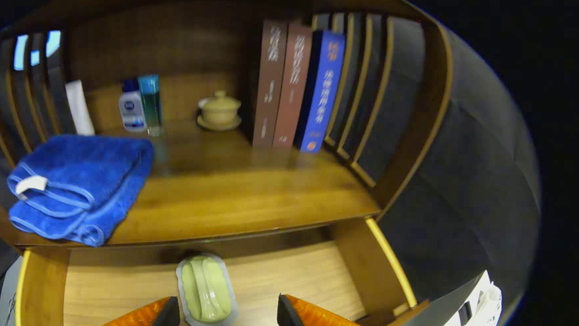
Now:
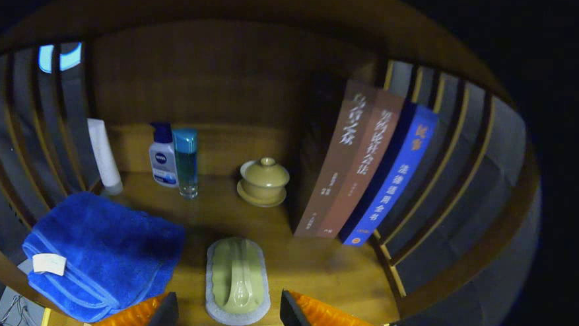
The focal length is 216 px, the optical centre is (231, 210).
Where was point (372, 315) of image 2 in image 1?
[347, 205]
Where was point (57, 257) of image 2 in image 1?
[38, 178]
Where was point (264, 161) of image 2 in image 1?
[217, 93]
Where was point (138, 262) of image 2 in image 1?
[114, 164]
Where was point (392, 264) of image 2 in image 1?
[352, 161]
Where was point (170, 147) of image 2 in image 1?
[137, 94]
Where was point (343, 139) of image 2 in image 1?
[270, 57]
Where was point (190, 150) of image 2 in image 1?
[154, 90]
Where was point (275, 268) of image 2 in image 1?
[239, 169]
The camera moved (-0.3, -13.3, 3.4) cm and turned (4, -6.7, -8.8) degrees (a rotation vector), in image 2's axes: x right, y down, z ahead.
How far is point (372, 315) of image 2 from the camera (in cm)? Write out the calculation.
In image 1: (347, 205)
Lens distortion: too large to triangulate
Depth ≈ 21.8 cm
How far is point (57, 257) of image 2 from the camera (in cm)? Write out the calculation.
In image 1: (38, 178)
Lens distortion: too large to triangulate
Depth ≈ 18.6 cm
